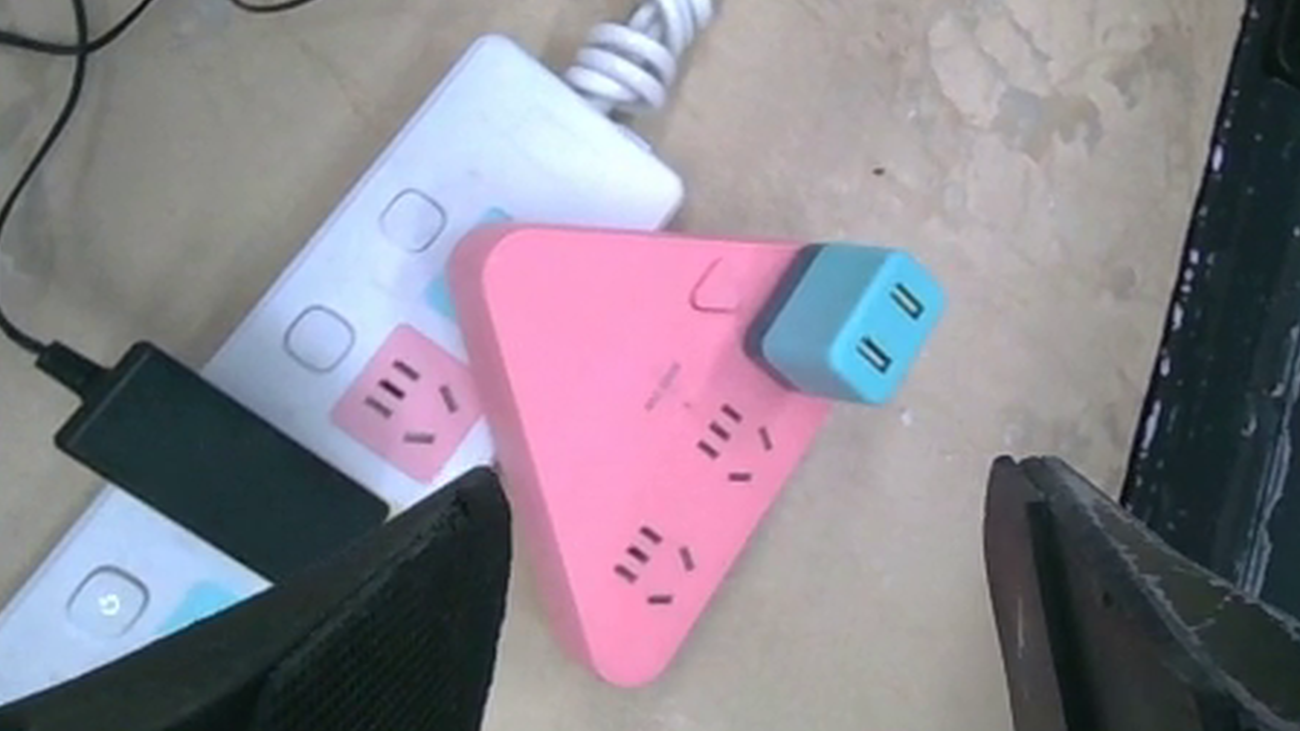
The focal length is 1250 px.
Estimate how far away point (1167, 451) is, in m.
0.488
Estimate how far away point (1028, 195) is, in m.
0.475
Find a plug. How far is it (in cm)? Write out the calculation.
Position in the image: (854, 314)
Edges: (805, 392), (890, 250)
Size in pixels = √((890 − 805)² + (392 − 250)²) = 165 px
Actual size ≈ 4.6 cm
Depth = focal length × actual size ÷ size in pixels = 1250 × 4.6 ÷ 165 = 34.8 cm
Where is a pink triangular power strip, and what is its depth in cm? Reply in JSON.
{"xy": [648, 430], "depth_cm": 35.2}
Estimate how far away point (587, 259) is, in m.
0.340
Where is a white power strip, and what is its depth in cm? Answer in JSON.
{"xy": [340, 364], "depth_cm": 34.4}
